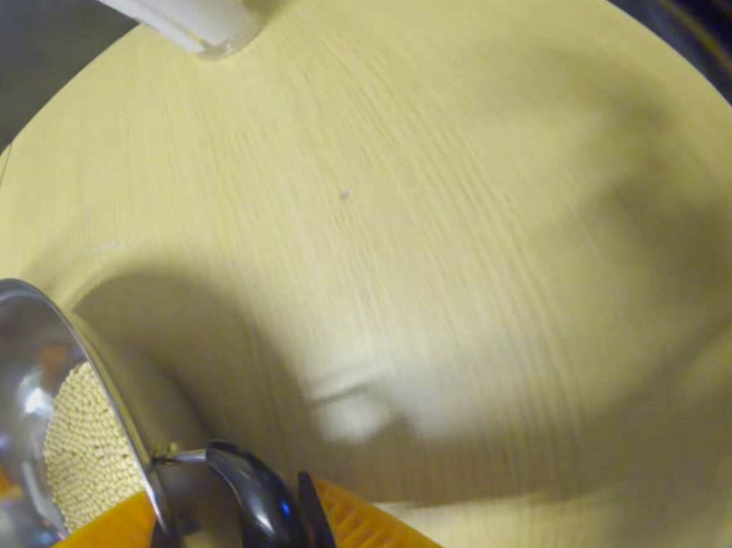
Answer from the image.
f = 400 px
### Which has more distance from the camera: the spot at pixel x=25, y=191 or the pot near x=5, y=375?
My answer is the spot at pixel x=25, y=191.

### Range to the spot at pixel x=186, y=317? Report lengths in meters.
Looks like 0.189 m.

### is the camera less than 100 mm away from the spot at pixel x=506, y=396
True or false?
false

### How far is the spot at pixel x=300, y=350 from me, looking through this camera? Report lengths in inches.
6.6 in.

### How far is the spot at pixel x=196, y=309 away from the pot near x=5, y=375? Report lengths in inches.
The distance is about 6.4 in.

